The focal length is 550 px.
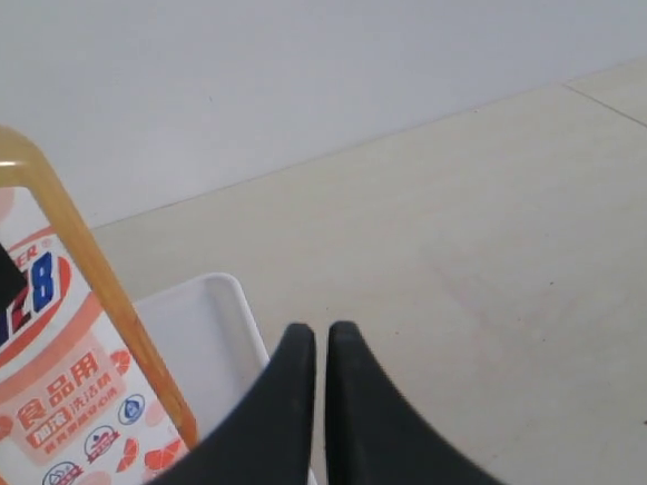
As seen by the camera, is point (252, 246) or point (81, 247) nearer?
point (81, 247)

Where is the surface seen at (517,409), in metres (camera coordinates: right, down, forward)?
(0.102, 0.088, 0.296)

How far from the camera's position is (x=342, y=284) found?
410 mm

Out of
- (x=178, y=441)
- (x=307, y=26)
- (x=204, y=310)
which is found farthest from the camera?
(x=307, y=26)

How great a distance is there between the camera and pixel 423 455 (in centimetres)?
7.2

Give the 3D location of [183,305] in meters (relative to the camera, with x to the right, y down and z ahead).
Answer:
(-0.110, 0.049, 0.434)

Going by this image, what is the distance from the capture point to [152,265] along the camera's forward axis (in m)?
0.49

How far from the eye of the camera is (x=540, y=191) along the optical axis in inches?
17.49

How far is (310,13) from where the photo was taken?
515mm

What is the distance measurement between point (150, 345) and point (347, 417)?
0.21 meters

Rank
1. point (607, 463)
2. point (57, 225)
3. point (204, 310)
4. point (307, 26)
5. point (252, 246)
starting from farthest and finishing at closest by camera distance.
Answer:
point (307, 26), point (252, 246), point (204, 310), point (607, 463), point (57, 225)

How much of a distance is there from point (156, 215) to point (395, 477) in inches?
21.03

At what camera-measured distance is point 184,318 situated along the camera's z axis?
1.380 ft

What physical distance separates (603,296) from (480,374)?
0.10m

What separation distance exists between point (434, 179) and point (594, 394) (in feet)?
0.81

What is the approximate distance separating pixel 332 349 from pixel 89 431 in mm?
184

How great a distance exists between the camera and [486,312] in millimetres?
355

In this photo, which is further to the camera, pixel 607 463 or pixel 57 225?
pixel 607 463

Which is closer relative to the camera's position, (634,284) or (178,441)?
(178,441)

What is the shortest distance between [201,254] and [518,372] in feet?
0.93

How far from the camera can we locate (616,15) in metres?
0.60

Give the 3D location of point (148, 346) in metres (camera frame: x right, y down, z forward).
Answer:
(-0.083, 0.049, 0.265)

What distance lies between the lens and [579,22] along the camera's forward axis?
591mm
